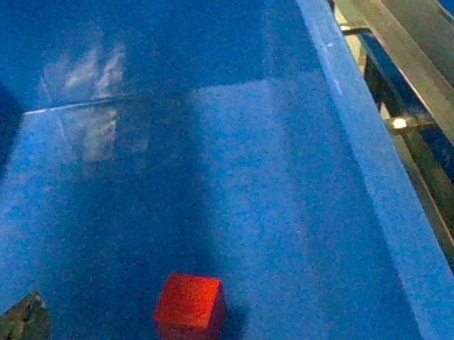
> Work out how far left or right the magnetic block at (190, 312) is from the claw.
Left: 1.4 inches
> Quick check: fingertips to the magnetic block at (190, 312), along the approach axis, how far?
6.7 inches
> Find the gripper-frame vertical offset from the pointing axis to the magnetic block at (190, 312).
Down: 6.1 inches
